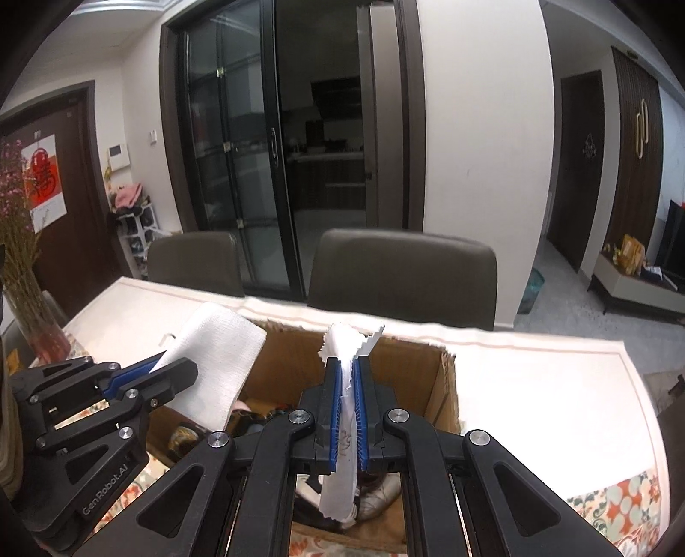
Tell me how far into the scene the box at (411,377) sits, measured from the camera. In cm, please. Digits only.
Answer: 21.1
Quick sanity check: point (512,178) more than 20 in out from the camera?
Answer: Yes.
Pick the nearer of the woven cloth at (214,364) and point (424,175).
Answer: woven cloth at (214,364)
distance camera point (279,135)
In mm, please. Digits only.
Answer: 1147
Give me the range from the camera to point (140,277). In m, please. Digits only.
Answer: 1.651
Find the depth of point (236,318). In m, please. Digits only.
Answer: 0.160
